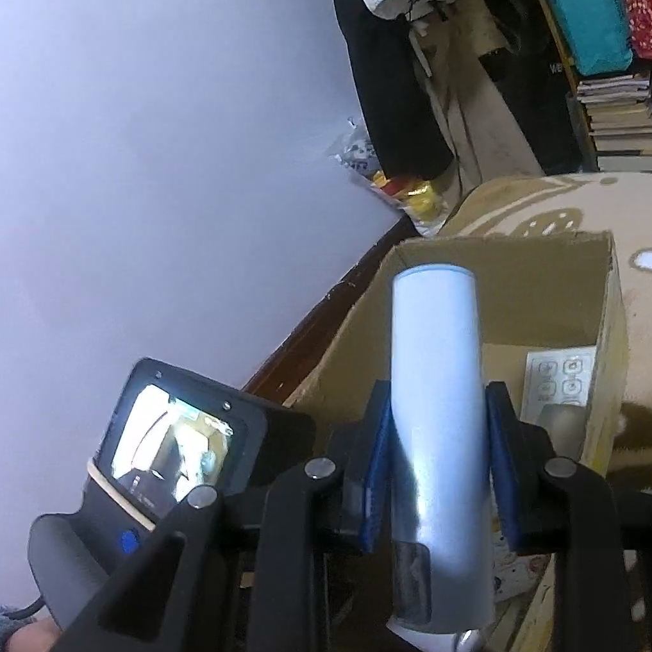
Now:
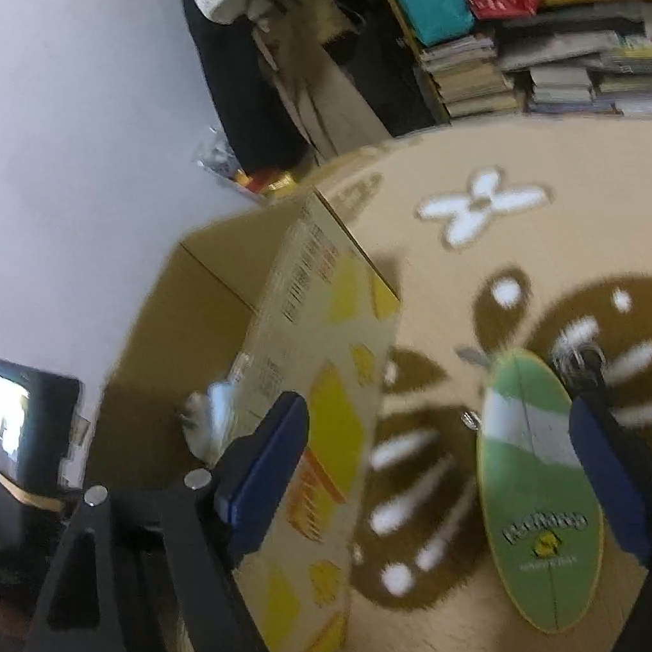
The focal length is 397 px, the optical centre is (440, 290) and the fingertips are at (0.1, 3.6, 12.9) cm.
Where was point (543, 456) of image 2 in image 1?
out of view
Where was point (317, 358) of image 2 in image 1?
[604, 408]
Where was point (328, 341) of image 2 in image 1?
[608, 391]
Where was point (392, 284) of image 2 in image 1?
[626, 335]
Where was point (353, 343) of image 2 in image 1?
[615, 394]
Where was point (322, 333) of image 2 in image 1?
[608, 382]
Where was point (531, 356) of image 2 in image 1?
out of view
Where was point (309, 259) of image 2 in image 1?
[613, 309]
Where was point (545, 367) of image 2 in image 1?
out of view
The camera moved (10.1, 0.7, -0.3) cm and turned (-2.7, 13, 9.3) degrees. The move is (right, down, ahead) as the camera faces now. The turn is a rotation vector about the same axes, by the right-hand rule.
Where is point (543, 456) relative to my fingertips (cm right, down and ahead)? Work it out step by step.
In image 1: out of view, so can't triangulate
Depth by eye: about 16.6 cm
Right of the camera: about 4.7 cm
Down from the camera: about 7.6 cm
From the fingertips = (right, down, depth) - fingertips = (4.7, 7.6, 16.6) - (0.1, 3.6, 12.9) = (4.6, 4.0, 3.7) cm
Would closing now pinch that exact spot? no
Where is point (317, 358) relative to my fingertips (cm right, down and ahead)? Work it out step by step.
In image 1: (604, 408)
Lens distortion: too large to triangulate
Depth by eye: about 17.7 cm
Right of the camera: about -5.7 cm
Down from the camera: about 3.1 cm
From the fingertips = (right, down, depth) - fingertips = (-5.7, 3.1, 17.7) - (0.1, 3.6, 12.9) = (-5.8, -0.5, 4.8) cm
Would closing now pinch that exact spot? no
